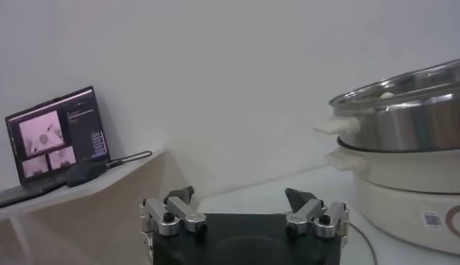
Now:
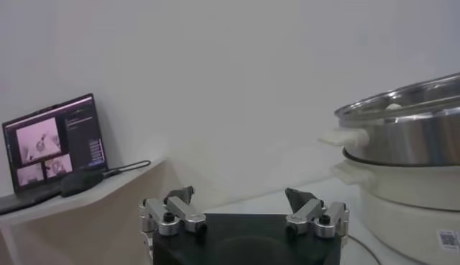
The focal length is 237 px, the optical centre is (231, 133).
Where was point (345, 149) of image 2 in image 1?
[339, 137]
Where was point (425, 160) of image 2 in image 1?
[414, 146]
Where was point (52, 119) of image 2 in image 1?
[54, 113]
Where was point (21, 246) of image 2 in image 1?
[30, 235]
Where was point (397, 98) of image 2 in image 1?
[390, 87]
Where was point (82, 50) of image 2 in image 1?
[80, 43]
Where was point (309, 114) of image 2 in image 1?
[306, 103]
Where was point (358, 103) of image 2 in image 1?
[352, 92]
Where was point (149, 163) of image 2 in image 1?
[150, 153]
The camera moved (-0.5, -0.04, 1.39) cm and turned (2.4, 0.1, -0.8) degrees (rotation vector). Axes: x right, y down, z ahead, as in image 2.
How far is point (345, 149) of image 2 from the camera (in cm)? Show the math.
Match in image 1: (339, 137)
Lens distortion: small
Corrected for the turn = (339, 137) rotated by (-2.4, -0.1, 0.8) degrees = (339, 148)
Shift in x = 339 - 345 = -6 px, too small to triangulate
Depth by eye ≈ 41.9 cm
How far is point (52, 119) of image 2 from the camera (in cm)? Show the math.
Match in image 1: (54, 113)
Lens distortion: small
Corrected for the turn = (54, 113) rotated by (-2.4, -0.1, 0.8) degrees = (54, 120)
Shift in x = 54 - 52 = 2 px, too small to triangulate
Depth by eye ≈ 81.4 cm
